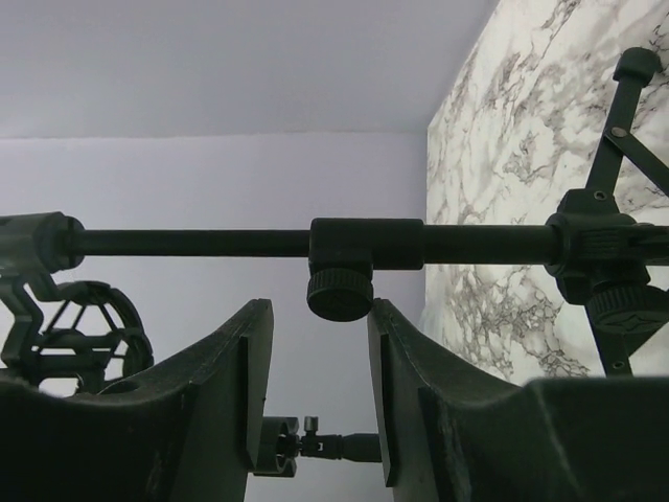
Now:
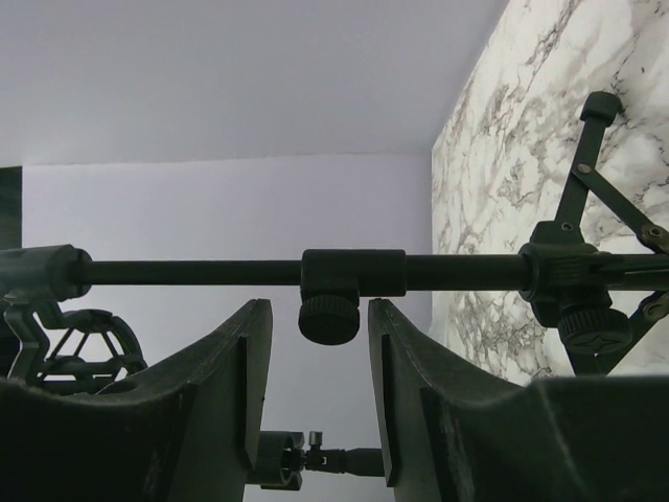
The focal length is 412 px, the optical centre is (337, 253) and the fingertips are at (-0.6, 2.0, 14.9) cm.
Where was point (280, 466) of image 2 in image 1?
[275, 453]
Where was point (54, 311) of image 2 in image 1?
[47, 282]
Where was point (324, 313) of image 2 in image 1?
[335, 288]
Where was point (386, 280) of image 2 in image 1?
[401, 253]
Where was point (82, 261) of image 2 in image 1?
[73, 230]
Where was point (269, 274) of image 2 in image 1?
[275, 245]
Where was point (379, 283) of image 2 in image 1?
[395, 256]
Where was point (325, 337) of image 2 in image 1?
[335, 313]
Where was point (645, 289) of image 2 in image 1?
out of view
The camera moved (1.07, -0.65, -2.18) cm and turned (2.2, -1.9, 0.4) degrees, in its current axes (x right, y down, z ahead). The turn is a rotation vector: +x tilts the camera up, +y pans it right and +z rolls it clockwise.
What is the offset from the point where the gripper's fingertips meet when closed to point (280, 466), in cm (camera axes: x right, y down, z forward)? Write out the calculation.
Same point in image 1: (275, 453)
Lens distortion: small
With the camera's turn undone = (275, 453) rotated by (-2.2, 1.9, -0.4) degrees = (289, 472)
Parallax in x = 289 - 280 = 9 px, too small to triangulate
Depth ≈ 34.5 cm
Right of the camera ≈ -4.8 cm
Down from the camera ≈ 18.1 cm
From the fingertips = (right, down, depth) - fingertips = (-4.8, 18.1, 34.5) - (-0.6, 2.0, 14.9) = (-4.2, 16.1, 19.6) cm
Would the fingertips close on that exact spot? no
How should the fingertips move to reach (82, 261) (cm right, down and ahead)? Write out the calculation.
Same point in image 1: (73, 230)
Lens distortion: small
With the camera's turn undone = (73, 230) rotated by (-2.2, 1.9, -0.4) degrees = (92, 248)
Parallax in y = 248 - 261 = -13 px
Pixels from centre = 248 - 253 = -5 px
Depth = (focal length · move down - pixels from centre · move ahead) / parallax = (412 · (-0.65) - (-5) · (-2.18)) / (-13) = (-267.8 - 10.9) / (-13) = -278.7 / (-13) = 21.4 cm
Right of the camera ≈ -13.4 cm
Down from the camera ≈ 0.5 cm
From the fingertips = (right, down, depth) - fingertips = (-13.4, 0.5, 21.4) - (-0.6, 2.0, 14.9) = (-12.8, -1.5, 6.5) cm
Would the fingertips close on that exact spot? no
